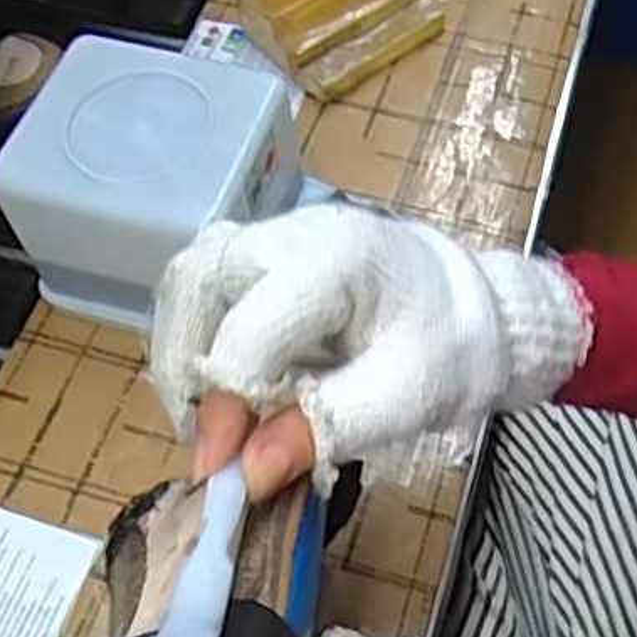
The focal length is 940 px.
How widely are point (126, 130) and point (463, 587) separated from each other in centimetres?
31.4

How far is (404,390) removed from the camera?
277mm

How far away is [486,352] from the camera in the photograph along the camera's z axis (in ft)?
0.94

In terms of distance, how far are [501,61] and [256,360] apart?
37.4 cm

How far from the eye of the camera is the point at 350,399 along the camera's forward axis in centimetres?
27.3

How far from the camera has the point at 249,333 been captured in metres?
0.26

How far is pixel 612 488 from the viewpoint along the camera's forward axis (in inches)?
20.40

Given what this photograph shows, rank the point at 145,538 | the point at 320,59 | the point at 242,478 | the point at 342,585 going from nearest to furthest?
1. the point at 242,478
2. the point at 145,538
3. the point at 342,585
4. the point at 320,59

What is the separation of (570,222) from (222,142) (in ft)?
3.86

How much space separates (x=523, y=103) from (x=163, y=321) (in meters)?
0.34

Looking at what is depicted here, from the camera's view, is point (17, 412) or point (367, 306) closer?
point (367, 306)

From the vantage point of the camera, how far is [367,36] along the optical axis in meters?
0.55

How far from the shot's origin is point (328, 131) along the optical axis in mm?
533

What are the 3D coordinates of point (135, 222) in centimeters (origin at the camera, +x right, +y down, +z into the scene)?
(-7.6, -4.1, 39.6)

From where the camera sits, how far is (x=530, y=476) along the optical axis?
53.2cm

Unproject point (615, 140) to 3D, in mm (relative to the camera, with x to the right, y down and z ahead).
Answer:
(487, -292, 1499)

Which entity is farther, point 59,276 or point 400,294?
point 59,276

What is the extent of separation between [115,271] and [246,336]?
0.649ft

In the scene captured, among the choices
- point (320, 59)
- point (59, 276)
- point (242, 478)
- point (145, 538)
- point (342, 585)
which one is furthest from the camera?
point (320, 59)

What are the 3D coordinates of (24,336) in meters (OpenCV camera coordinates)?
(-0.149, 0.009, 0.487)

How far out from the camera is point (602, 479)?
52.0cm

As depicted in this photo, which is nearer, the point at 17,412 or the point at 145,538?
the point at 145,538

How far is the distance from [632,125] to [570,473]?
3.766 feet
